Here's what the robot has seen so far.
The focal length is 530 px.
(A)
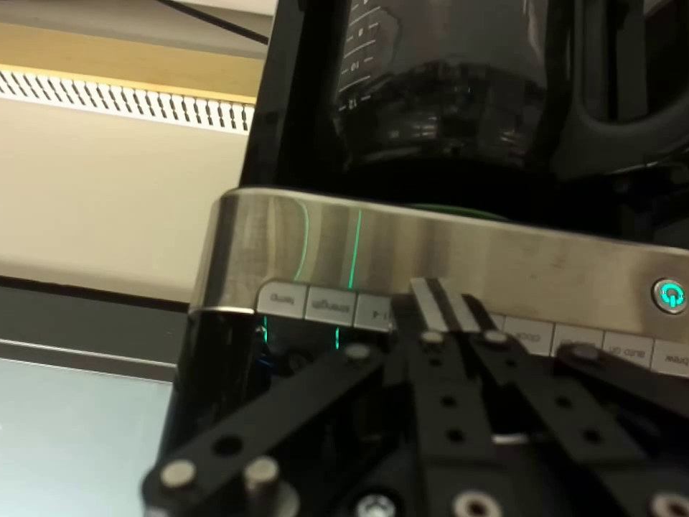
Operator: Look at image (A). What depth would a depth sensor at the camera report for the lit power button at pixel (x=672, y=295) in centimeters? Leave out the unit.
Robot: 18.1
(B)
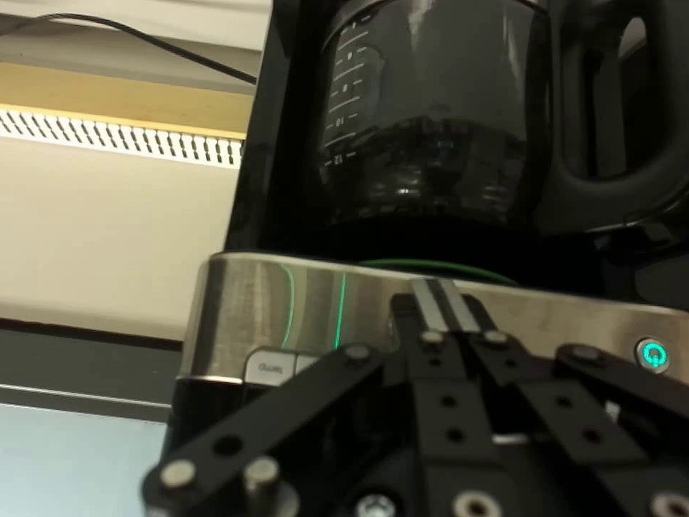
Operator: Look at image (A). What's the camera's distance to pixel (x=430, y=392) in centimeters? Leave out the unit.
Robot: 10.2
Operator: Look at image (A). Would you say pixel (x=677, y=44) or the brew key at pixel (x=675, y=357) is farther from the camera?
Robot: pixel (x=677, y=44)
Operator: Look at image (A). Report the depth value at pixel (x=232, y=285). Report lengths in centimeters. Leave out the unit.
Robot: 18.1
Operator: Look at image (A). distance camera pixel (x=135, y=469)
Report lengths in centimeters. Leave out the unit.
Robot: 50.1
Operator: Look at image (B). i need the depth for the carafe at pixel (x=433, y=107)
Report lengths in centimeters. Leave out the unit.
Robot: 23.9
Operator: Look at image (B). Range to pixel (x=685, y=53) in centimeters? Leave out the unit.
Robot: 20.8
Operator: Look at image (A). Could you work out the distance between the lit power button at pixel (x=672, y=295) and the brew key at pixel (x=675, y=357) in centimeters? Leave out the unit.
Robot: 2.2
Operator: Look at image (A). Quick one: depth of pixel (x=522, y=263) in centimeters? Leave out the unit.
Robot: 18.1
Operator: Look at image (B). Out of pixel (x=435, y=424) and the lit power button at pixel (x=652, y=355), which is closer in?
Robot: pixel (x=435, y=424)
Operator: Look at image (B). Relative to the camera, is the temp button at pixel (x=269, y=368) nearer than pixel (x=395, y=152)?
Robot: yep
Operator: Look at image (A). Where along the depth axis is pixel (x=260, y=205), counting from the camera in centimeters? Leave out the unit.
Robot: 19.2
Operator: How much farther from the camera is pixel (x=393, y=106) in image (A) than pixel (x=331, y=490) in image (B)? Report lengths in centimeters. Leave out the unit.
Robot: 12.3
